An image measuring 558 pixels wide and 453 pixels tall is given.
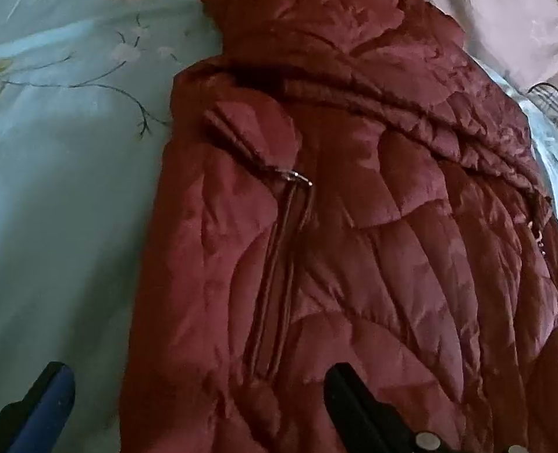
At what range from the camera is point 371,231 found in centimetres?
22.3

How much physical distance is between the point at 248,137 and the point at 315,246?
2.90 inches

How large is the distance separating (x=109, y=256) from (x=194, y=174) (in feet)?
0.22

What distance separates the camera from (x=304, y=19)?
0.28 m

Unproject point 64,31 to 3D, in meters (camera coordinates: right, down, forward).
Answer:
(-0.193, -0.202, 0.270)

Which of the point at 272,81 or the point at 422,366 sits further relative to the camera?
the point at 272,81

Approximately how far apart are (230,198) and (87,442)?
0.469ft

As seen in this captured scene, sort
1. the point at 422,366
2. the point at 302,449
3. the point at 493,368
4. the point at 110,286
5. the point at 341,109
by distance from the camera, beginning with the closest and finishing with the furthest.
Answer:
1. the point at 302,449
2. the point at 110,286
3. the point at 422,366
4. the point at 493,368
5. the point at 341,109

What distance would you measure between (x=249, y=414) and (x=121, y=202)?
5.72 inches

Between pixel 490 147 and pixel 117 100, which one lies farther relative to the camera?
pixel 490 147

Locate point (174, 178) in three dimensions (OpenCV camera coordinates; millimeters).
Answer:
(-52, -25, 176)

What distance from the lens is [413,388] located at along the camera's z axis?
0.18 m

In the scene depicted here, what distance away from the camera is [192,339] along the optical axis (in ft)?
0.39

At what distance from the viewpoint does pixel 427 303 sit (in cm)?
21.5

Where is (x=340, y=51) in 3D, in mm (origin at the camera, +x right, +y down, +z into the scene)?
(58, -146, 275)

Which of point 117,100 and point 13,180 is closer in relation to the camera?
point 13,180

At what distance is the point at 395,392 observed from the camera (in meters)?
0.17

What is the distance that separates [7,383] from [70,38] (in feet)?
1.01

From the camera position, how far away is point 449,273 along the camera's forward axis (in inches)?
9.38

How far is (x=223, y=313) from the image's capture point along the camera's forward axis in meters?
0.14

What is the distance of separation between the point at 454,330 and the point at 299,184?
14.3 centimetres

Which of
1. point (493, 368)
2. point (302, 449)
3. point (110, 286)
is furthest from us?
point (493, 368)

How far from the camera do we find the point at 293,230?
8.15 inches
